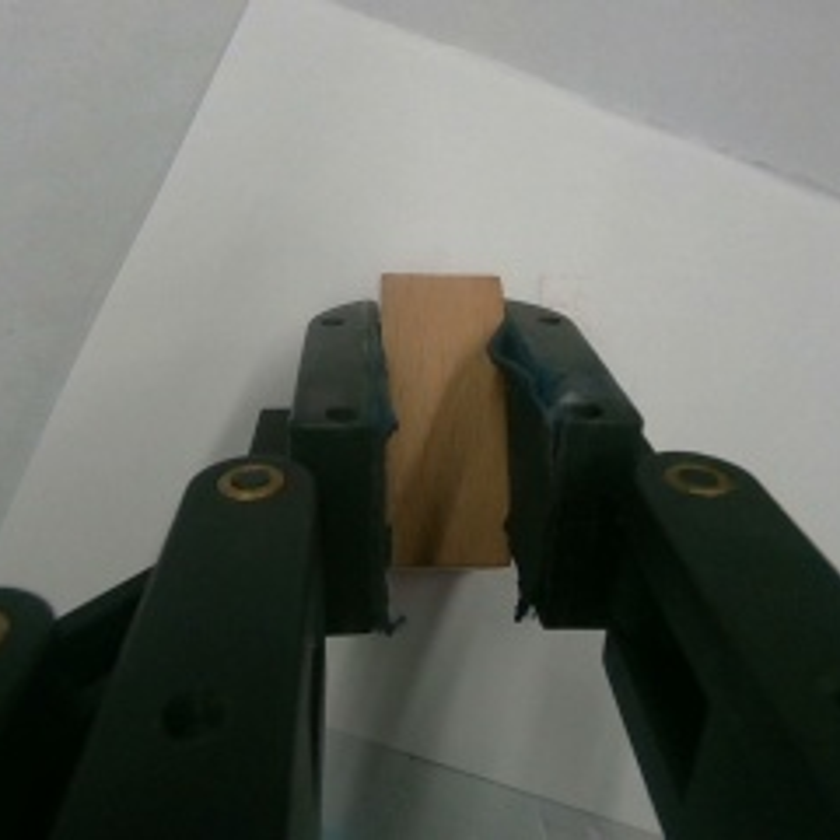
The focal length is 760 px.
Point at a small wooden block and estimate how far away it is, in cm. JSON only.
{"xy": [439, 306], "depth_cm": 10.4}
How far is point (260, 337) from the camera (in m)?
0.113
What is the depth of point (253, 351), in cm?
11.2
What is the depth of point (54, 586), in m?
0.102
